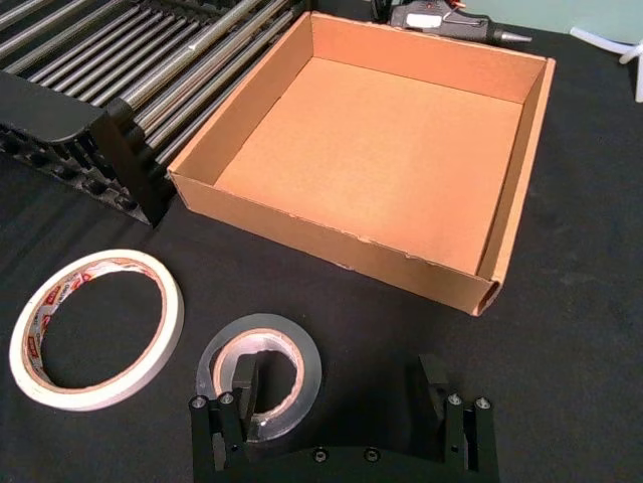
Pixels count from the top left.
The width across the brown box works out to 20.2 cm.
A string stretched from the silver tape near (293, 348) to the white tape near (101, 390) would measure 9.9 cm.
